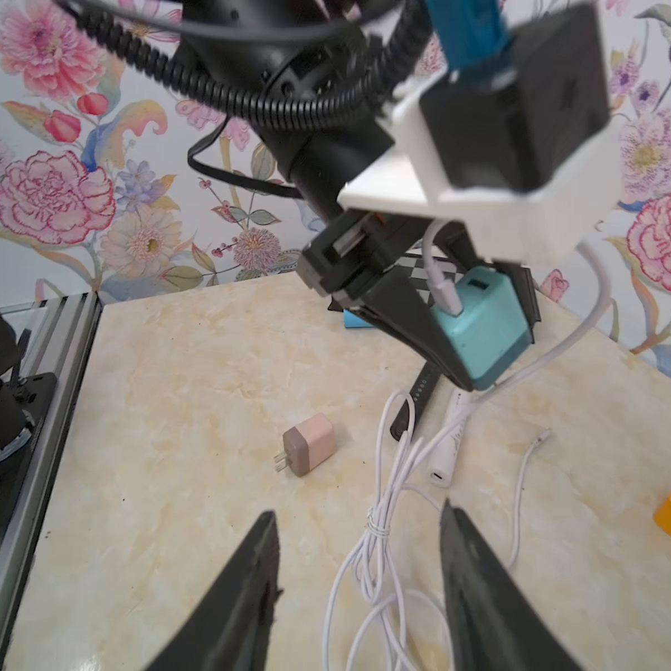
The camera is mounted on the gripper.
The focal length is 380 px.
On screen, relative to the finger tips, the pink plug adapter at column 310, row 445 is higher.
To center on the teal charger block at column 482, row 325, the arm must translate right.
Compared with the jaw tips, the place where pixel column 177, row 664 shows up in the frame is lower.
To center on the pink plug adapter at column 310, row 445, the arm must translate left.
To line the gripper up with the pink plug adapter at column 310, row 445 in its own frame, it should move 51 mm left and 168 mm down.
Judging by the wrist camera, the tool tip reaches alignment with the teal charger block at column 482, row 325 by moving up.
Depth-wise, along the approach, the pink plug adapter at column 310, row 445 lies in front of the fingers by 206 mm.
